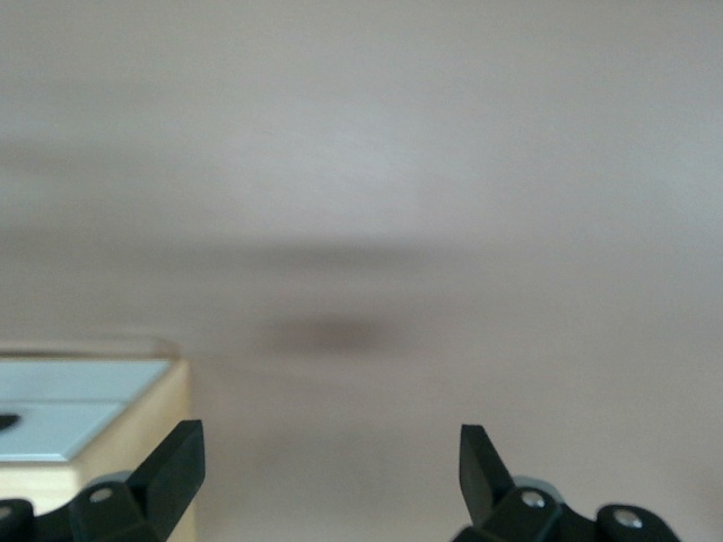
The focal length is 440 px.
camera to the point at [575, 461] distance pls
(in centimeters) That's 52.6 cm.
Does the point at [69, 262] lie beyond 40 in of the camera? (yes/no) No
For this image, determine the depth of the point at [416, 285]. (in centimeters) Looks like 48.0 cm.
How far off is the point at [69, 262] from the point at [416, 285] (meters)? 0.370 m
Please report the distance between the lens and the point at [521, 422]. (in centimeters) It's roughly 51.4 cm from the lens.
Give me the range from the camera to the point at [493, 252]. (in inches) Close to 18.8 in.
